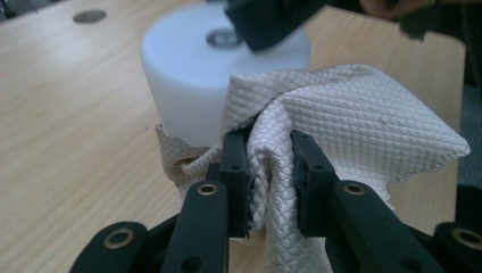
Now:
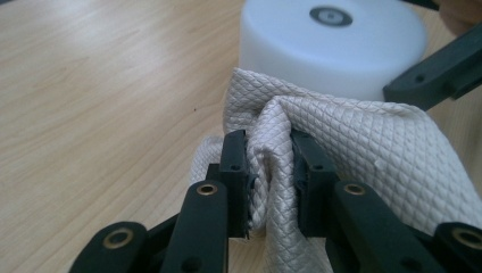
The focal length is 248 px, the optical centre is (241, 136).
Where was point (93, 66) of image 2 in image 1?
[48, 93]
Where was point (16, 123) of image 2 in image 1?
out of view
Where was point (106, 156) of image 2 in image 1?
[53, 180]
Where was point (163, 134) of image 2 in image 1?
[112, 155]
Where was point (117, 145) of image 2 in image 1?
[66, 168]
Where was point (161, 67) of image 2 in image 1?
[116, 90]
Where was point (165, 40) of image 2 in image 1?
[122, 63]
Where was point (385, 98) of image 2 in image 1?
hidden
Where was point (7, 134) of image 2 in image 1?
out of view
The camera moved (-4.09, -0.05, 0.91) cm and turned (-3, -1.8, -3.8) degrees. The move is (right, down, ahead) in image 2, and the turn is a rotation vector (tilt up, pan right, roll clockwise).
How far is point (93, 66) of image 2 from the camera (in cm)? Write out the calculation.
In image 1: (48, 93)
Lens distortion: small
Without the rotation = (48, 93) rotated by (3, 1.8, 3.8) degrees = (62, 68)
Parallax in x = 62 − 93 = -31 px
Pixels from centre = 62 − 241 = -179 px
Depth = (focal length × move right − pixels from centre × move ahead) / parallax = (248 × (-4.09) − (-179) × 0.91) / (-31) = (-1014.32 − (-162.89)) / (-31) = -851.43 / (-31) = 27.5 cm
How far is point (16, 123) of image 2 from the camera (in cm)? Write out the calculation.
In image 1: out of view, so can't triangulate
Estimated depth ≈ 21.5 cm
